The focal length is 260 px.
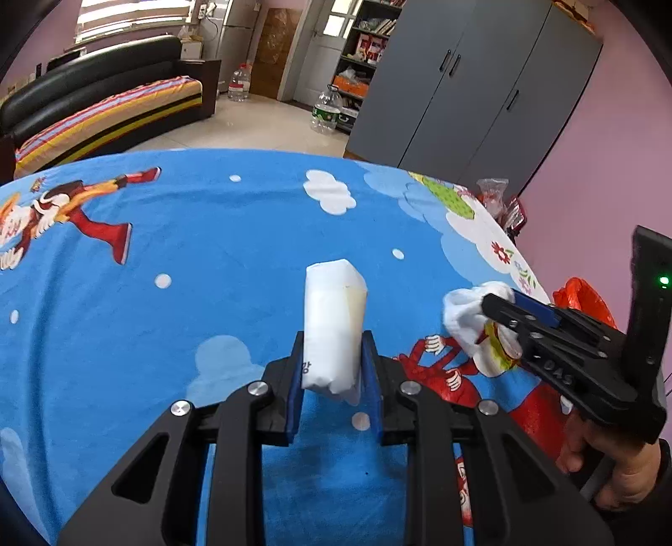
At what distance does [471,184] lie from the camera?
1.465m

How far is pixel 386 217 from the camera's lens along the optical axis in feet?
0.935

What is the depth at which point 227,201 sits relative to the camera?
0.227 m

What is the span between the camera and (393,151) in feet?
5.155

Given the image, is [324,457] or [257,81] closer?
[324,457]

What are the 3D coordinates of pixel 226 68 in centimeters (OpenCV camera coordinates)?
(-123.2, -235.0, 202.4)

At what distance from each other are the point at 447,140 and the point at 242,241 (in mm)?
1623

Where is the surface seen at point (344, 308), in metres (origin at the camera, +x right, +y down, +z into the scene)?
(0.004, 0.015, 0.115)

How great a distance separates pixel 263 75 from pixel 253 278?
3.297 metres

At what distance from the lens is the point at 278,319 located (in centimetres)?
16.9

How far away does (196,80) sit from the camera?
133.4 centimetres

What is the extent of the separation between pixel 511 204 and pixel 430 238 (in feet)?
4.981

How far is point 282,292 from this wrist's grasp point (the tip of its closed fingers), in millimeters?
69

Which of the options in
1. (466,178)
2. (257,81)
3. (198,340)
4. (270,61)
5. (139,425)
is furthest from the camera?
(257,81)

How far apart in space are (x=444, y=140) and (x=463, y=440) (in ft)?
5.641

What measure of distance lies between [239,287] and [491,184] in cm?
159.4

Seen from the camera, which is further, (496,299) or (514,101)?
(514,101)

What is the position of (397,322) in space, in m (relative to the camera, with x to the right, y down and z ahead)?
(0.049, 0.036, 0.196)

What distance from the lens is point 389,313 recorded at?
20.0 centimetres

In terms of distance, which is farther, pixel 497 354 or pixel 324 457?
pixel 497 354

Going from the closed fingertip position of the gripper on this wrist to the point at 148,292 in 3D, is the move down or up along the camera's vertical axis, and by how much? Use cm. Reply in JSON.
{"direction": "up", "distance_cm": 2.3}

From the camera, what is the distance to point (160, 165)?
0.775 ft

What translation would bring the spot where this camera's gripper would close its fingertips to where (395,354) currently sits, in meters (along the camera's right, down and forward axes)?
(0.044, 0.022, 0.047)

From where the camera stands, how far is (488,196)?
134.6 centimetres

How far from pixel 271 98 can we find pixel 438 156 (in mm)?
2202

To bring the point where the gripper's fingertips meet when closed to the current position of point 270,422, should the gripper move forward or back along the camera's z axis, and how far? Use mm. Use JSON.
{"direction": "back", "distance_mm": 64}

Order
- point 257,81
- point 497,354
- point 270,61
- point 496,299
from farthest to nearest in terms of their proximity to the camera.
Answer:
point 257,81
point 270,61
point 497,354
point 496,299
